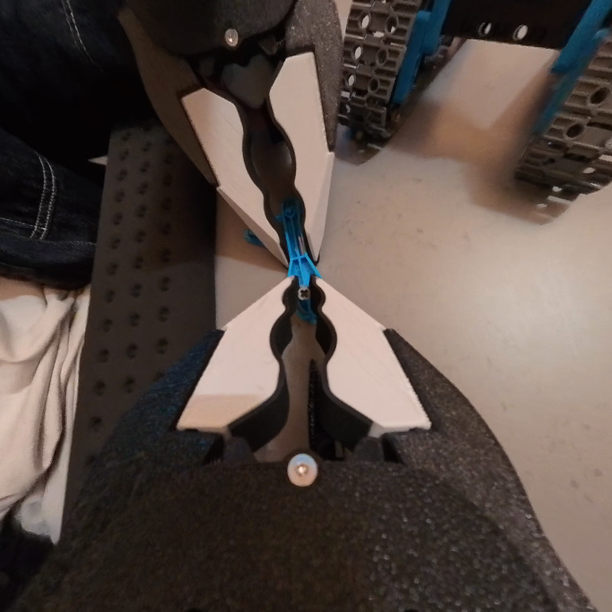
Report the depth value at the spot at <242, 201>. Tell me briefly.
Along the camera's viewing axis, the spot at <242, 201> is 14.5 cm out.
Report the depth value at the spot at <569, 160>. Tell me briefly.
Along the camera's viewing axis, the spot at <569, 160> is 12.5 cm out.
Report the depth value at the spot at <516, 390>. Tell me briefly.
Along the camera's viewing axis, the spot at <516, 390> is 13.2 cm out.
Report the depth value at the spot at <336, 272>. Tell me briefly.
Along the camera's viewing axis, the spot at <336, 272> is 17.2 cm out.
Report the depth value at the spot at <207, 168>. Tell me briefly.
Along the camera's viewing axis, the spot at <207, 168> is 13.7 cm out.
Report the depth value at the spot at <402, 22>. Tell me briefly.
Along the camera's viewing axis, the spot at <402, 22> is 13.2 cm out.
